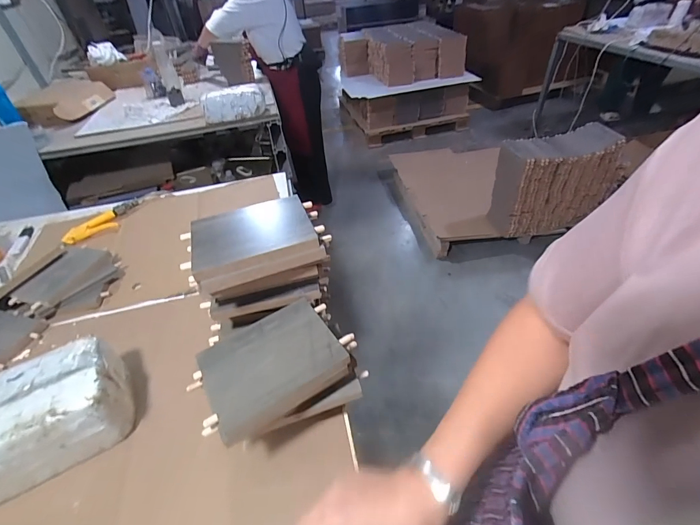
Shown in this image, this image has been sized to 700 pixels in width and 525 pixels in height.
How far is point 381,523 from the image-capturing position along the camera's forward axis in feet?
0.869

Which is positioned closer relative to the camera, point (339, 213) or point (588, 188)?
point (588, 188)

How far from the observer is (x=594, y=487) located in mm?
179

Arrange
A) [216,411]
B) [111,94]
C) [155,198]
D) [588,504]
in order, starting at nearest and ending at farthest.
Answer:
[588,504] < [216,411] < [155,198] < [111,94]

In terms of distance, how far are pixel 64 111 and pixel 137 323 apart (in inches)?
63.81

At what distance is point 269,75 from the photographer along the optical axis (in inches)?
80.38

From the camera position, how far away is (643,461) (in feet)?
0.533

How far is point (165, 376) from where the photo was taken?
0.694 meters

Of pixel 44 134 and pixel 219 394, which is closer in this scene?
pixel 219 394

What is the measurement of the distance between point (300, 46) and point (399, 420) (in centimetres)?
207.3

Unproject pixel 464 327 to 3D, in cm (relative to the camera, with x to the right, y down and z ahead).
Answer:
(55.5, 31.5, 167.4)

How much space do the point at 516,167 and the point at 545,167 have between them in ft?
0.771

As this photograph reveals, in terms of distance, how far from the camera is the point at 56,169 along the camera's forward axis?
1.520 meters

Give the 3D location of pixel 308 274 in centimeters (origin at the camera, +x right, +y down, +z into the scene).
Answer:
(-5.6, 1.6, 47.0)

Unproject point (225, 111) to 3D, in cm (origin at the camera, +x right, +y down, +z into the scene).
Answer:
(-53.1, -64.3, 148.0)

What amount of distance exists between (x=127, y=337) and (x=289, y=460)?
428 millimetres

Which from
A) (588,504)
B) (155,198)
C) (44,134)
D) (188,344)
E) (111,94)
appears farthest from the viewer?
(111,94)

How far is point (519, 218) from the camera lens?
6.502ft

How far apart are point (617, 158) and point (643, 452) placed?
2160 mm

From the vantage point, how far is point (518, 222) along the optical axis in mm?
2009

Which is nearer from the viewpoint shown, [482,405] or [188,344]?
[482,405]

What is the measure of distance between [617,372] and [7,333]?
2.897ft

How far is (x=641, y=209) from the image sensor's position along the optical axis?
22.5 cm
